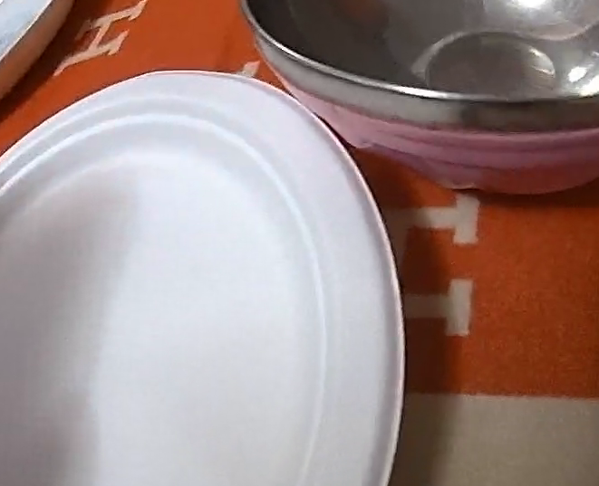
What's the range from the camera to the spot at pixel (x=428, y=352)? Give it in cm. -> around 13.7 cm
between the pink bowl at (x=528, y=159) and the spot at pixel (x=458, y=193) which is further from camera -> the spot at pixel (x=458, y=193)
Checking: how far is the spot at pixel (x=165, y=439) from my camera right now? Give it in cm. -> around 14.7 cm
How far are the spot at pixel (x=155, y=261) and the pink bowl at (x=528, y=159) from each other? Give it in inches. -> around 4.7 in
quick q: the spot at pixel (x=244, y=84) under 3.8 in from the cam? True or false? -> false
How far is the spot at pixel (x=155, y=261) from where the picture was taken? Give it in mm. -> around 176 mm
